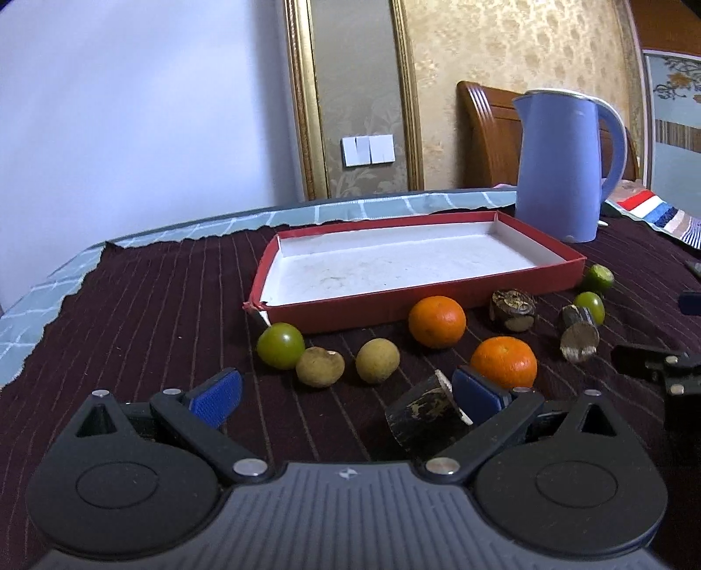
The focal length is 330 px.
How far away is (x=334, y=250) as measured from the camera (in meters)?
0.420

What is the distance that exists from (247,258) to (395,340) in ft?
0.874

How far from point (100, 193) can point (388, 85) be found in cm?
96.7

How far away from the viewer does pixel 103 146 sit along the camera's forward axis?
72.5 cm

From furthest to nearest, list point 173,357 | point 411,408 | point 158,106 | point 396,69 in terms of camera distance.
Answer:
point 396,69
point 158,106
point 173,357
point 411,408

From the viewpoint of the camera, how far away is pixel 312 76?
782mm

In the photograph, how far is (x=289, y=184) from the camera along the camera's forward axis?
0.994m

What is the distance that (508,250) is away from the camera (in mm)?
381

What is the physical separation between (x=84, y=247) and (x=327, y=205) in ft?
2.716

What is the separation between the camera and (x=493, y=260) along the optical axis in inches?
14.11

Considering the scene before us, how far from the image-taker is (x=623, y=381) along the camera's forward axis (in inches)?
6.56

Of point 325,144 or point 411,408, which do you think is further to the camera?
point 325,144

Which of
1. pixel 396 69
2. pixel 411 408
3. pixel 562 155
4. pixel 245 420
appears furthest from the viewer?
pixel 396 69

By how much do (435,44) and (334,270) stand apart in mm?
1087

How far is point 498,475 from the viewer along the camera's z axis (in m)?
0.053

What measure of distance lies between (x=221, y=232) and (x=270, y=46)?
0.664 metres

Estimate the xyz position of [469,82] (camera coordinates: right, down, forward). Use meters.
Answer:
(0.457, -0.787, 0.993)

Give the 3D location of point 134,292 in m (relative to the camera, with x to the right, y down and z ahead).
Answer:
(-0.290, 0.001, 0.379)

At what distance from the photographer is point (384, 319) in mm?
261

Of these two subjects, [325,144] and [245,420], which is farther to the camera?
[325,144]

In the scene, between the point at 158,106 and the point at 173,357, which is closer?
the point at 173,357

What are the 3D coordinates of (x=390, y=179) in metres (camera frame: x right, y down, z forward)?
(0.135, -0.364, 1.013)

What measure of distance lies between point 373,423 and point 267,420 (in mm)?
65
